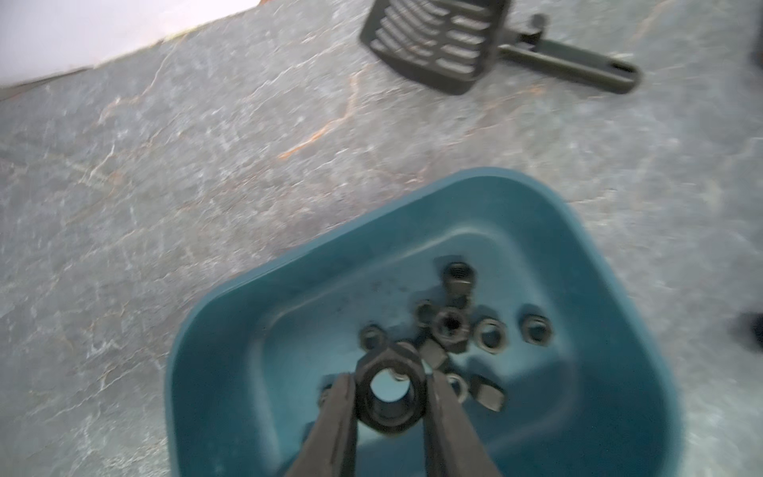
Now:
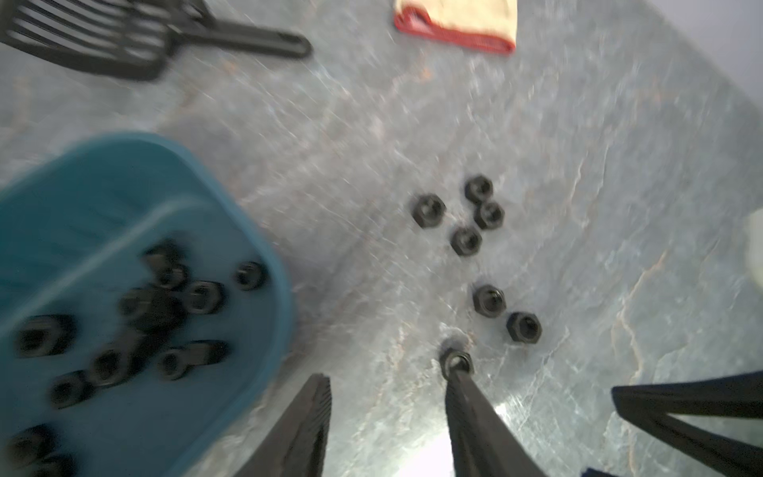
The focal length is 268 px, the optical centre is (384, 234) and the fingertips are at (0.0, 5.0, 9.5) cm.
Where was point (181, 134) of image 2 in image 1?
[475, 155]
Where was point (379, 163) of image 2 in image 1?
[709, 244]
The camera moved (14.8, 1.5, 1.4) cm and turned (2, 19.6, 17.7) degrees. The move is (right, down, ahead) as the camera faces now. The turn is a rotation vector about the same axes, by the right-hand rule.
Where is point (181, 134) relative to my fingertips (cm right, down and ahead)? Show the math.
Match in image 1: (475, 155)
Lens distortion: small
Corrected for the turn = (475, 155) rotated by (-2, -19.6, -17.7) degrees = (356, 159)
Shift in x = 356 - 181 = 175 px
Pixels from centre = 356 - 384 = -28 px
Depth = (focal length × move right - pixels from centre × move ahead) / shift = (268 × 14.8 - (-28) × 1.4) / 175 = (3966.4 - (-39.2)) / 175 = 4005.6 / 175 = 22.9 cm
Right of the camera ≈ -17.4 cm
Down from the camera ≈ -8.0 cm
Offset = (right, down, depth) - fingertips = (-17.4, -8.0, 22.9) - (0.0, 5.0, 9.5) = (-17.4, -13.0, 13.4) cm
Between the fingers? no
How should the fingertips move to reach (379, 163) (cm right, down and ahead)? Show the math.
Match in image 1: (709, 244)
Lens distortion: small
Corrected for the turn = (709, 244) rotated by (-2, -19.6, -17.7) degrees = (537, 188)
Shift in x = 537 - 379 = 158 px
Pixels from centre = 537 - 384 = 153 px
Depth = (focal length × move right - pixels from centre × move ahead) / shift = (268 × 14.8 - 153 × 1.4) / 158 = (3966.4 - 214.2) / 158 = 3752.2 / 158 = 23.7 cm
Right of the camera ≈ -0.4 cm
Down from the camera ≈ -5.9 cm
Offset = (right, down, depth) - fingertips = (-0.4, -5.9, 23.7) - (0.0, 5.0, 9.5) = (-0.4, -10.9, 14.2) cm
Between the fingers? no
